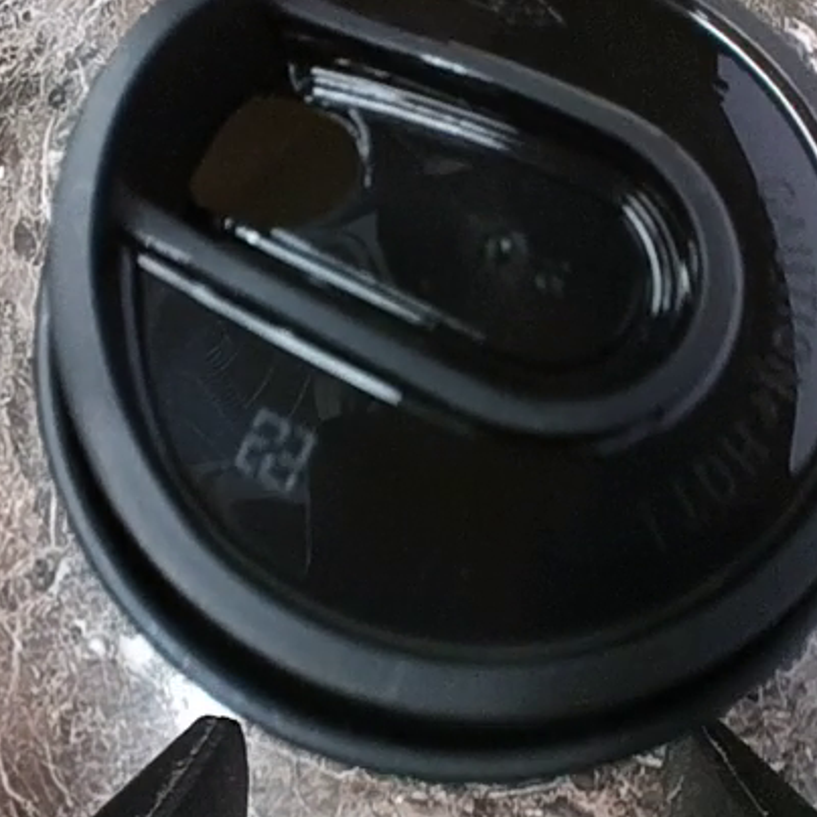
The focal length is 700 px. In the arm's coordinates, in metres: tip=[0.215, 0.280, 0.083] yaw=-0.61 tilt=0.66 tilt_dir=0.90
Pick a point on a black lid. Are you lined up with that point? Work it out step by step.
Black lid: at (475, 301)
Where the gripper would land, going straight down: (443, 673)
Gap right in the image ≈ -0.001 m
Gap up in the image ≈ 0.049 m
Image right, in the arm's axes = (cos(yaw), sin(yaw)) = (cos(-0.61), sin(-0.61)) = (0.820, -0.573)
Image up, in the arm's axes = (-sin(yaw), cos(yaw)) = (0.573, 0.820)
Move = gap right × image right + gap up × image up = -0.001 × (0.820, -0.573) + 0.049 × (0.573, 0.820) = (0.027, 0.041) m
Goal = tip + move = (0.215, 0.280) + (0.027, 0.041) = (0.242, 0.321) m
Distance to move = √(0.027² + 0.041²) = 0.049 m
Lined up (within 0.02 m)? 0.049 ≥ 0.02, so no
